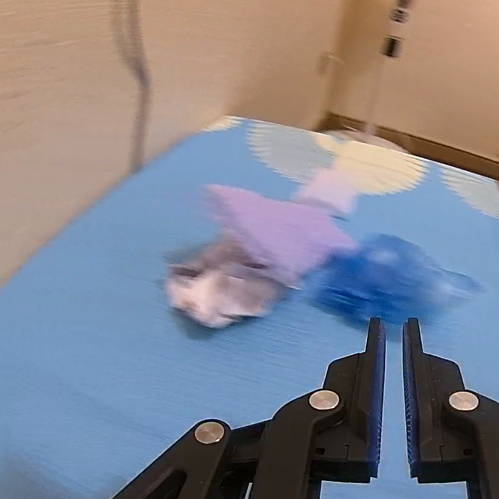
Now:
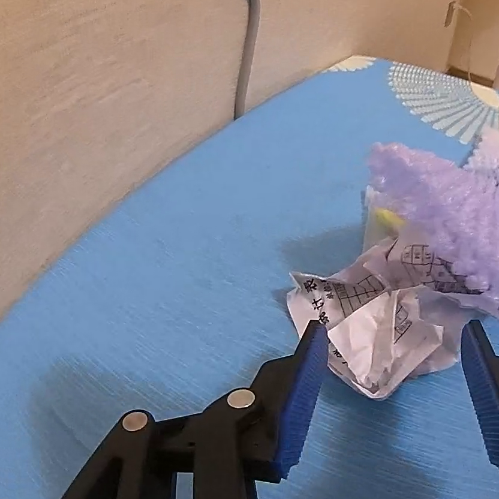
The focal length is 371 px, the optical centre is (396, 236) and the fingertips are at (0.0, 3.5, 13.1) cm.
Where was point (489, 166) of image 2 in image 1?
[304, 196]
